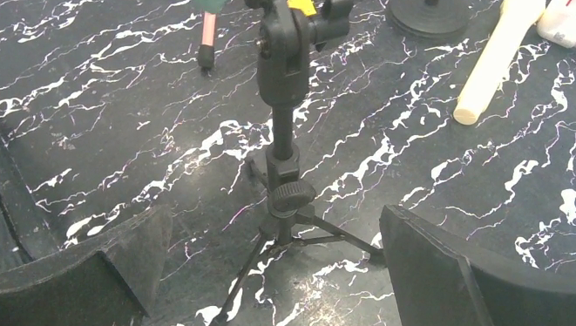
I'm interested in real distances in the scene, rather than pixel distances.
Q1. Determine the distance from the point at [301, 3] to the point at [575, 17].
A1. 33.3 cm

Q2. Determine the distance from the point at [317, 290] to the point at [380, 288].
A2. 5.5 cm

Q3. Determine the distance from the point at [81, 3] to the point at [388, 98].
A3. 45.2 cm

Q4. Range to the point at [388, 98]?
A4. 44.1 cm

